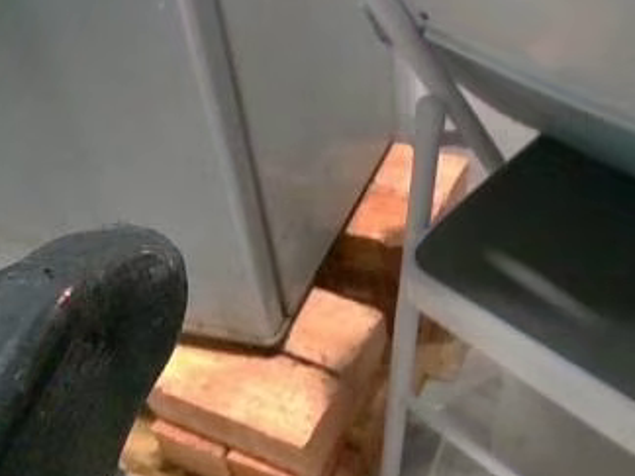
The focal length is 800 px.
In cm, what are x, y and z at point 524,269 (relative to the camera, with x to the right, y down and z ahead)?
(15.3, 2.3, 58.3)

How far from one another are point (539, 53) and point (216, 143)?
311 millimetres

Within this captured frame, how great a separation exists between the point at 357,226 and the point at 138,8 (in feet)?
1.499

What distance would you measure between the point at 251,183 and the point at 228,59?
0.411ft

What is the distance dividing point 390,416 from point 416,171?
29.0 centimetres

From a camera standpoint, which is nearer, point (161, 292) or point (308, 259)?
point (161, 292)

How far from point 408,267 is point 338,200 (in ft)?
0.900

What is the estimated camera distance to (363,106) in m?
0.951

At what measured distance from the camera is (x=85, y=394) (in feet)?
0.253

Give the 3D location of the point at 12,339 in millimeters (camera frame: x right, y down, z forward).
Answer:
(-26, 9, 69)

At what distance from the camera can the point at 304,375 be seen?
830 mm

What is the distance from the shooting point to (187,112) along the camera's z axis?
0.645 metres

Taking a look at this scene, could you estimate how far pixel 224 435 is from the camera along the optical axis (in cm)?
83.5

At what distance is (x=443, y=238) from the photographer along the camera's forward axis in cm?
63.6

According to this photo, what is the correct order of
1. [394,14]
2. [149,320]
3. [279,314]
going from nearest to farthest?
[149,320], [394,14], [279,314]

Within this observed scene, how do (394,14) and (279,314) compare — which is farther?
(279,314)

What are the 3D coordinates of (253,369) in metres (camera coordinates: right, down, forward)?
(-0.067, 0.137, 0.841)

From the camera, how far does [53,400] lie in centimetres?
7.1

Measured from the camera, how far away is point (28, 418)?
0.220ft

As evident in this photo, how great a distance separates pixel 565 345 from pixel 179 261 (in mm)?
473

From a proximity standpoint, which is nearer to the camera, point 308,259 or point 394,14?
point 394,14

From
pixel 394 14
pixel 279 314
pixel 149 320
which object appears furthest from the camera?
pixel 279 314

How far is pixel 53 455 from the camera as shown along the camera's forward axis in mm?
72
